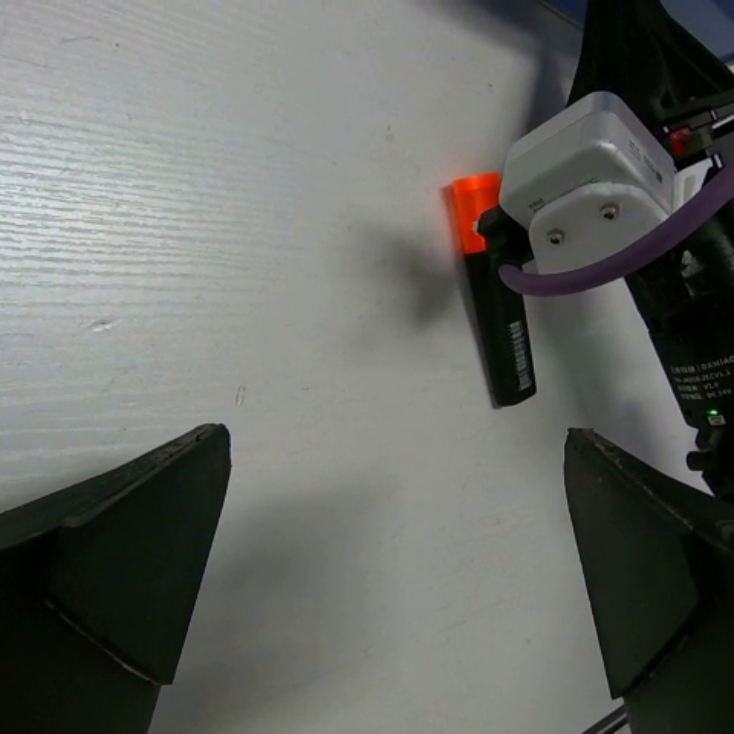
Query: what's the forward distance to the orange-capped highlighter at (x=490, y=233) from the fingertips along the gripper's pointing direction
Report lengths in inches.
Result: approx. 3.3 inches
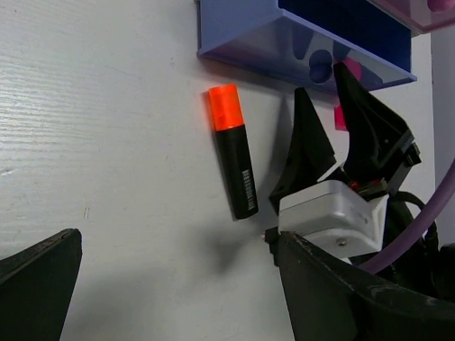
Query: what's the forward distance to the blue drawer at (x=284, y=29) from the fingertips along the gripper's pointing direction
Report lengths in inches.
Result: approx. 5.7 inches
